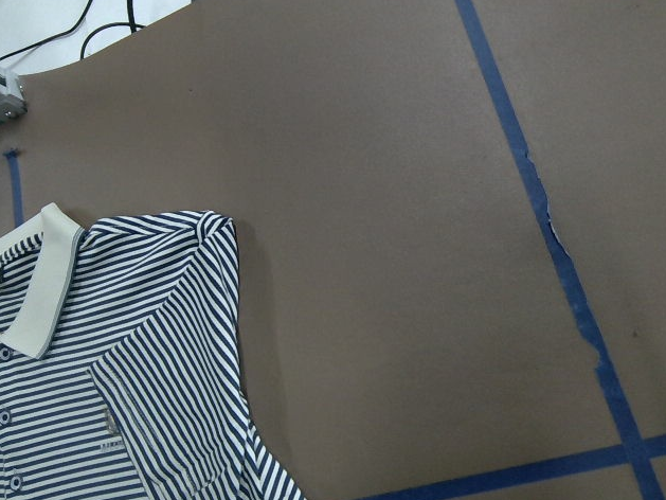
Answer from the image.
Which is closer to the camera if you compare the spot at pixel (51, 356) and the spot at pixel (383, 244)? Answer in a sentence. The closer one is the spot at pixel (383, 244).
